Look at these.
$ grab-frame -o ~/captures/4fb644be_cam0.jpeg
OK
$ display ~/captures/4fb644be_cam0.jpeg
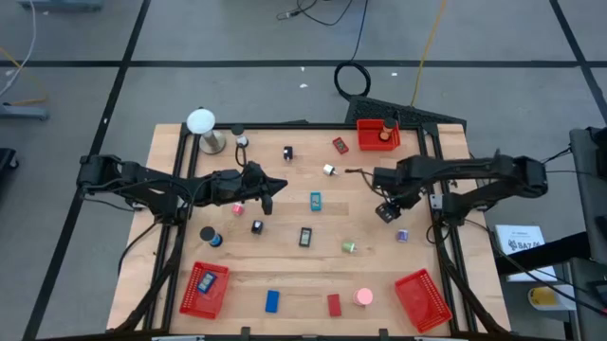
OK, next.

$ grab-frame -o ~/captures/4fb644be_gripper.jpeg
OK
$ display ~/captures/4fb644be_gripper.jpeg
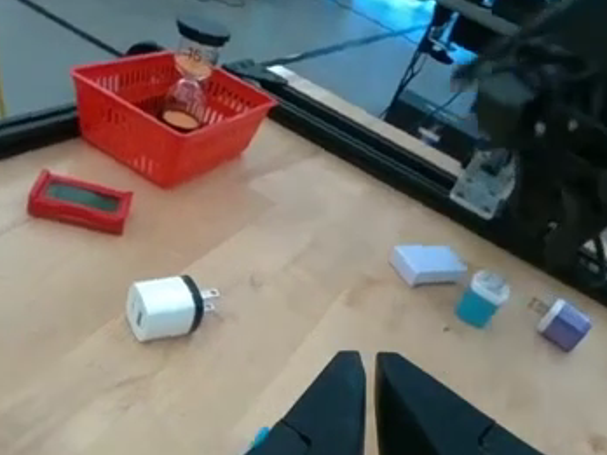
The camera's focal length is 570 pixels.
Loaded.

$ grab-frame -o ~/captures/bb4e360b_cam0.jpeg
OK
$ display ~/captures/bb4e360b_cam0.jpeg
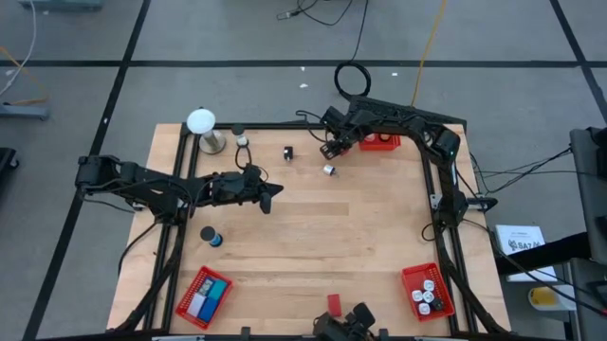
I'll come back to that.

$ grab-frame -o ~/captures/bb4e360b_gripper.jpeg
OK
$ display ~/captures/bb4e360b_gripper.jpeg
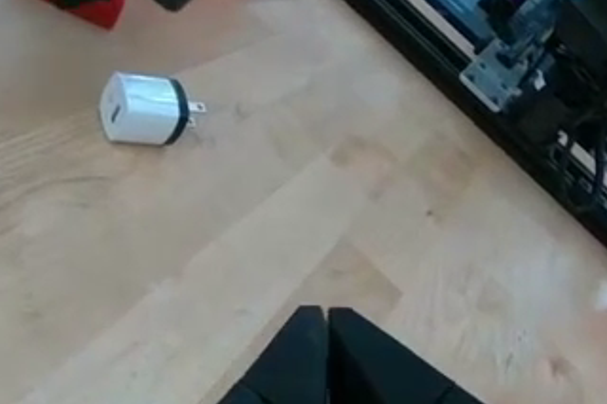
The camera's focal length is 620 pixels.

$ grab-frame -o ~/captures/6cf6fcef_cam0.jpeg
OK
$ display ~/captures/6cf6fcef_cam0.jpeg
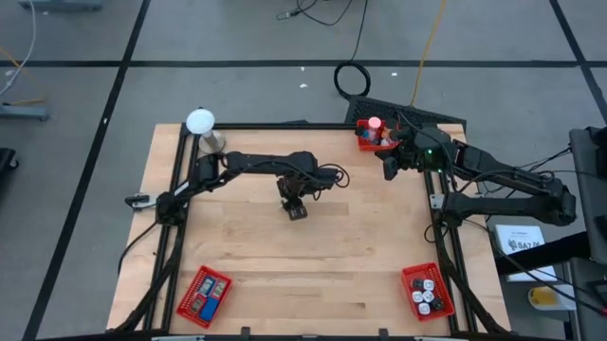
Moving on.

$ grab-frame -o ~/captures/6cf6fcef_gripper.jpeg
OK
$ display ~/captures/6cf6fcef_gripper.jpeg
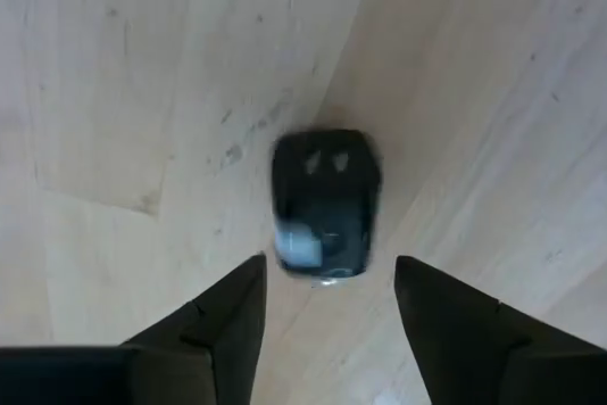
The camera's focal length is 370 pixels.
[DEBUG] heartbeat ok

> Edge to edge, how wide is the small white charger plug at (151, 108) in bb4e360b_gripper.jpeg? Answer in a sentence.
Side to side, the width of the small white charger plug at (151, 108) in bb4e360b_gripper.jpeg is about 0.047 m.
